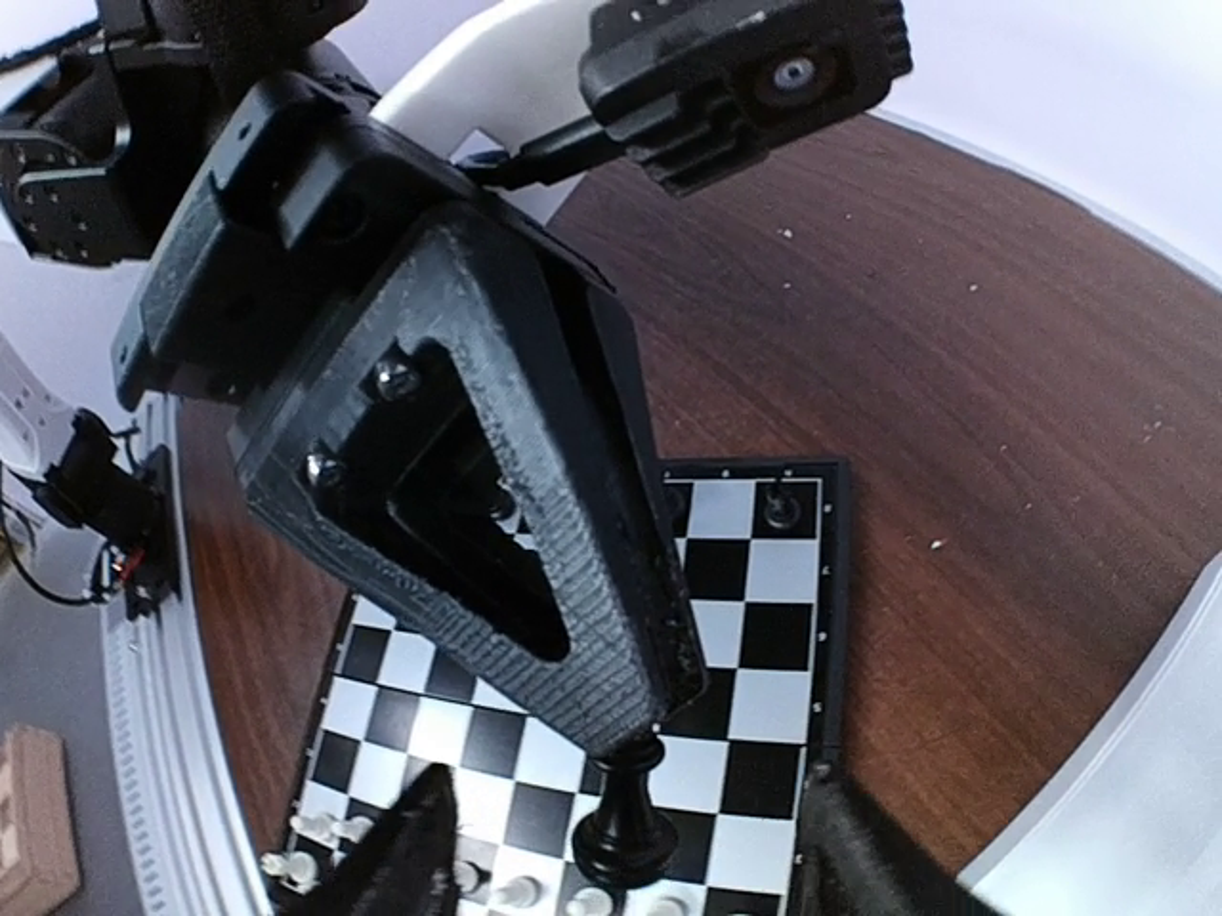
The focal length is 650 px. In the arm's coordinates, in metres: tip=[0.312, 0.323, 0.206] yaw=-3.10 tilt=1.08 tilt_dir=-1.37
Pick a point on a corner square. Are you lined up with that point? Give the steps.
Corner square: pixel (781, 508)
Going straight down, the gripper lands at: (635, 801)
Gap right in the image ≈ 0.026 m
Gap up in the image ≈ 0.149 m
Image right, in the arm's axes = (cos(yaw), sin(yaw)) = (cos(-3.10), sin(-3.10)) = (-0.999, -0.042)
Image up, in the arm's axes = (-sin(yaw), cos(yaw)) = (0.042, -0.999)
Move = gap right × image right + gap up × image up = 0.026 × (-0.999, -0.042) + 0.149 × (0.042, -0.999) = (-0.020, -0.150) m
Goal = tip + move = (0.312, 0.323) + (-0.020, -0.150) = (0.292, 0.173) m
Length of the move = √((-0.020)² + (-0.150)²) = 0.151 m
Lined up (within 0.02 m)? 0.151 ≥ 0.02, so no
